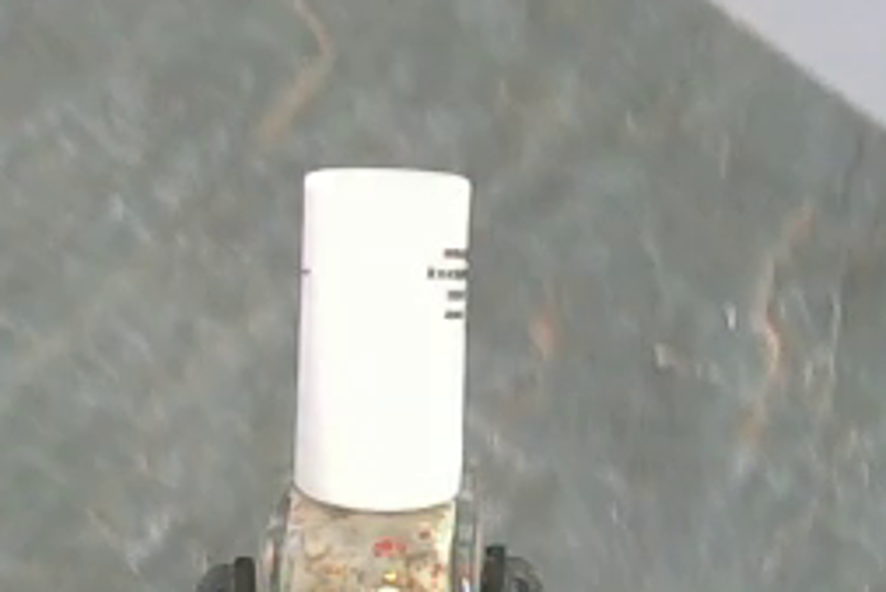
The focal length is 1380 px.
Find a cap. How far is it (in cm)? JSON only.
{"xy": [386, 232], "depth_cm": 12.5}
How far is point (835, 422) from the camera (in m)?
0.631
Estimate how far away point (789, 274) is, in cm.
67.9
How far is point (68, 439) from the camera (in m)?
0.552
